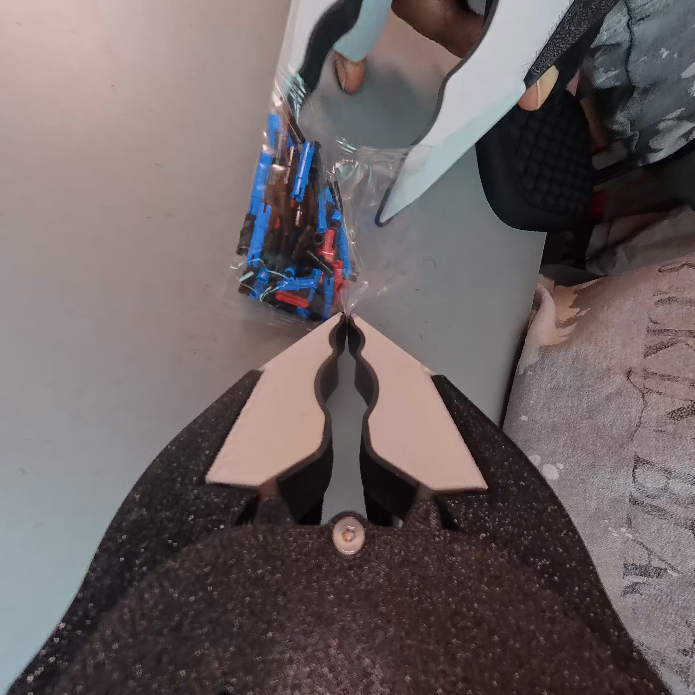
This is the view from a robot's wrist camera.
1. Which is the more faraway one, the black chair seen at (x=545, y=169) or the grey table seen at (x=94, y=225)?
the black chair
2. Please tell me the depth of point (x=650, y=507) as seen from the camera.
0.163 m
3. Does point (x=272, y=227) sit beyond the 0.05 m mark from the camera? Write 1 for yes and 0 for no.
1
